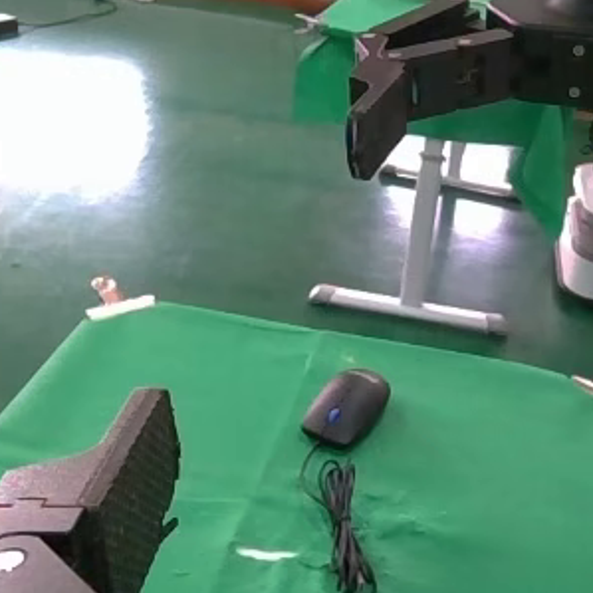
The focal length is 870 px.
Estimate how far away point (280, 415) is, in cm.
82.4
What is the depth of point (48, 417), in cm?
79.6
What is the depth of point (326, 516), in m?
0.71
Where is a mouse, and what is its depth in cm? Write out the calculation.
Position in the image: (346, 407)
Edge pixels: (323, 387), (372, 428)
Size in the image = √((372 - 323)² + (428 - 387)²) = 64 px
True size ≈ 6.3 cm
Depth = focal length · true size / size in the image = 870 · 6.3 / 64 = 85.6 cm
